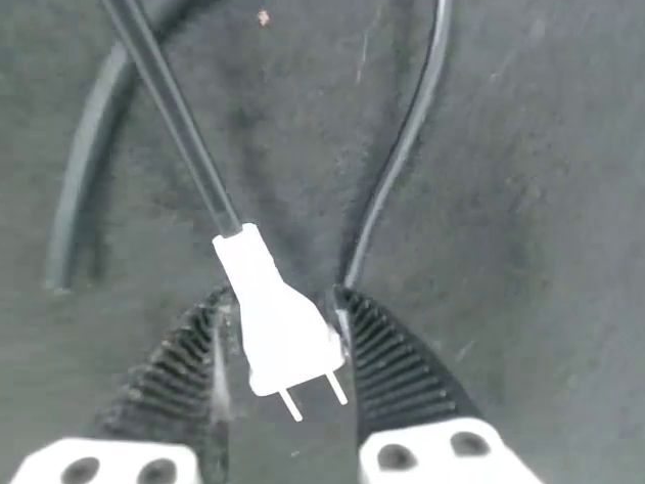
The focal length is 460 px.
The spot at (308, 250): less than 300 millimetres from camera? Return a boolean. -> True
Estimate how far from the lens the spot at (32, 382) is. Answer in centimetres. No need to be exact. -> 13 centimetres.
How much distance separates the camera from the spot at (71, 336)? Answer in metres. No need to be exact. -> 0.13 metres.
